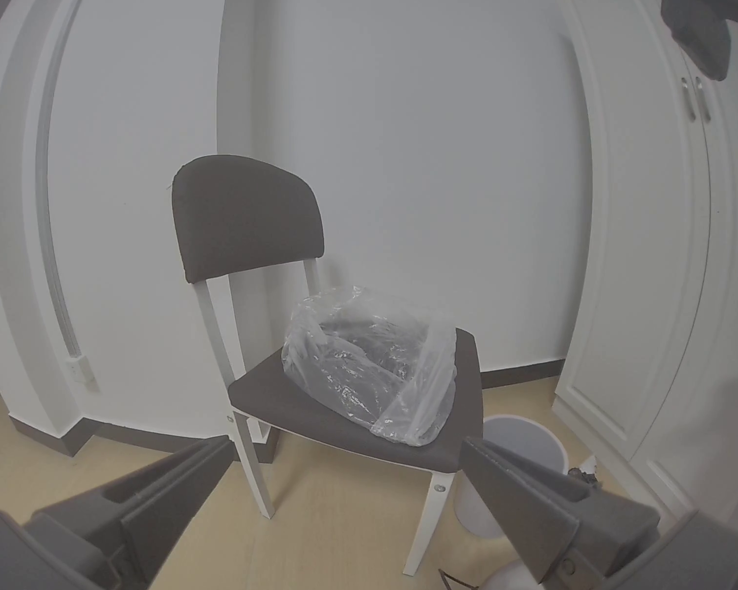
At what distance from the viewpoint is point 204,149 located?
1.399 ft

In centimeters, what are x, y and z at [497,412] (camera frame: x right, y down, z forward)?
(50.9, 44.6, 86.9)

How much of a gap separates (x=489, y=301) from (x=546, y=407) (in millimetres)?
515

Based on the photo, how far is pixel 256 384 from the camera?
0.347 meters

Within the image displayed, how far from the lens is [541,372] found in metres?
1.040

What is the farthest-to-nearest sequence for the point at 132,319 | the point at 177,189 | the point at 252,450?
the point at 132,319 → the point at 252,450 → the point at 177,189

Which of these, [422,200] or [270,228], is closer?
[270,228]

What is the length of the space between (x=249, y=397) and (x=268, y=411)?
0.138ft

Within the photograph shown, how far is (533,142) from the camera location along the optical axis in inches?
30.32

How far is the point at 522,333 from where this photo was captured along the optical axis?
38.16 inches

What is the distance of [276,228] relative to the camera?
461 mm

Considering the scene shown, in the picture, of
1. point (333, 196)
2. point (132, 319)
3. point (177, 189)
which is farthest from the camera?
point (333, 196)

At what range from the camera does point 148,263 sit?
18.77 inches

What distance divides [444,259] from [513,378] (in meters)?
0.653

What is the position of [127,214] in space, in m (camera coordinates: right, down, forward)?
(-0.565, -0.207, 0.435)

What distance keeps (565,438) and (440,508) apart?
0.776 m

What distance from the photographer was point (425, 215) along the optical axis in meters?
0.804

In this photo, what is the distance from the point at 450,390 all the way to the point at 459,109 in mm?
874

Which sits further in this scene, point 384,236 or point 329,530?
point 384,236

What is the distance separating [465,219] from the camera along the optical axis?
0.822 meters

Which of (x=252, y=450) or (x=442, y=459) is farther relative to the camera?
(x=252, y=450)

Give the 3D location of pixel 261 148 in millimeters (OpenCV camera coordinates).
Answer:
(-321, -461, 684)

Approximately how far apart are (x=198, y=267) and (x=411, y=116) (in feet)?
2.517
